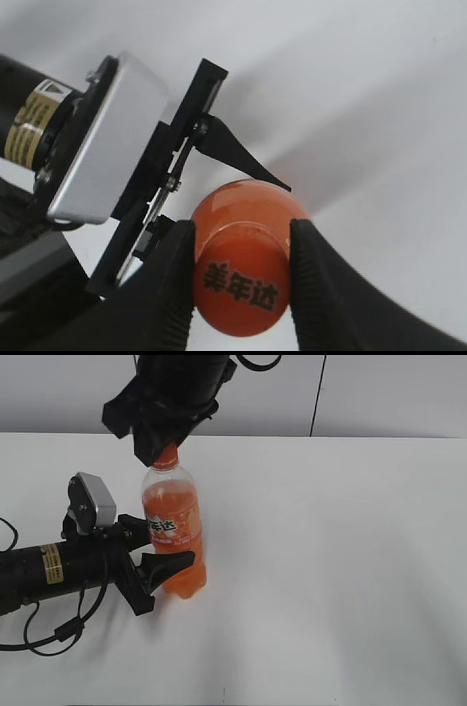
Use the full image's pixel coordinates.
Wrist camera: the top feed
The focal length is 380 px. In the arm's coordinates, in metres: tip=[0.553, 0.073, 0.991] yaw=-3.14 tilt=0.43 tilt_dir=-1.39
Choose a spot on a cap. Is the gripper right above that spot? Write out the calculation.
Cap: at (243, 289)
Where the gripper would land: (243, 249)
Error right in the picture: about 0.001 m
Error up in the picture: about -0.009 m
Picture right, in the arm's axes = (cos(yaw), sin(yaw)) = (cos(-3.14), sin(-3.14)) = (-1.000, -0.002)
Picture up, in the arm's axes = (-sin(yaw), cos(yaw)) = (0.002, -1.000)
Move = error right * picture right + error up * picture up = 0.001 * (-1.000, -0.002) + (-0.009) * (0.002, -1.000) = (-0.001, 0.009) m
Target = tip + move = (0.553, 0.073) + (-0.001, 0.009) = (0.552, 0.082) m
Distance to move = sqrt((-0.001)^2 + 0.009^2) = 0.009 m
Lined up (within 0.02 m)? 0.009 < 0.02, so yes
